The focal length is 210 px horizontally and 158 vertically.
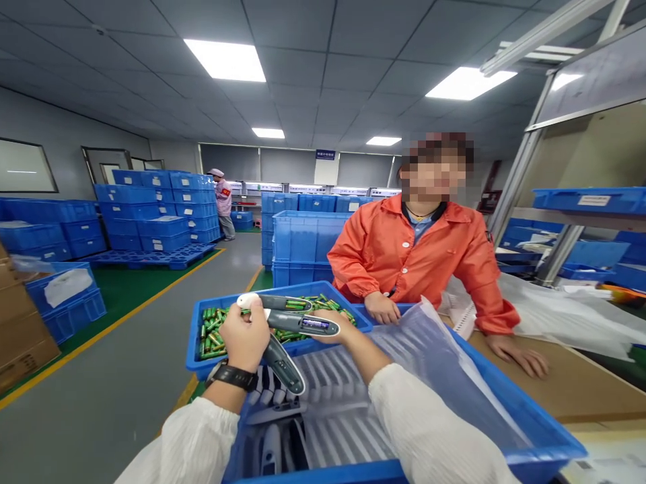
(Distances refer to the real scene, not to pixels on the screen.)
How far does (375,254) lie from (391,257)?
0.071 meters

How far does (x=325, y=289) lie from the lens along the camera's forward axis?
2.196 ft

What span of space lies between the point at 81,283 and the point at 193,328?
5.919 feet

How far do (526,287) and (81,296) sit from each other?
2.745 m

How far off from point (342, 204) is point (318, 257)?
134.5 cm

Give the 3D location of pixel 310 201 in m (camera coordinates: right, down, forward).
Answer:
(-0.141, -0.574, 2.237)

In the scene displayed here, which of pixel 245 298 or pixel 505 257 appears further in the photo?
pixel 505 257

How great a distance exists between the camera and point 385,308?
0.624 metres

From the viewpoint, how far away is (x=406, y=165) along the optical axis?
646 millimetres

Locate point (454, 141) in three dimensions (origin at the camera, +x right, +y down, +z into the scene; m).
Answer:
(0.342, -0.347, 0.555)

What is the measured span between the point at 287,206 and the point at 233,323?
1954mm

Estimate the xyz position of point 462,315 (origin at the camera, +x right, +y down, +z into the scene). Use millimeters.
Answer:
(498, 348, 764)

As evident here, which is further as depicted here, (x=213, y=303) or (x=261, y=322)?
(x=213, y=303)

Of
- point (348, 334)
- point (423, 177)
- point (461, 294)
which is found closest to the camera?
point (348, 334)

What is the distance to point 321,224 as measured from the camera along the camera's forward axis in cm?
94.2

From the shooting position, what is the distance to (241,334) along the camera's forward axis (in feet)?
1.084

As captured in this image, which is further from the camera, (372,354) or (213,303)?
(213,303)

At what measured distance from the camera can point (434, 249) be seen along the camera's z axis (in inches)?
26.36

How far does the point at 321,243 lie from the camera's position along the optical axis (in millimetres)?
991

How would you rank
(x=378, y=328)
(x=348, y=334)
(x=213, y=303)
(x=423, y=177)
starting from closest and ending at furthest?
(x=348, y=334)
(x=213, y=303)
(x=423, y=177)
(x=378, y=328)

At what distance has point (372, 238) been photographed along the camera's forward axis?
28.05 inches

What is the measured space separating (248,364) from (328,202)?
210.7cm

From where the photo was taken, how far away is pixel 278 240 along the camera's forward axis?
97.5 cm
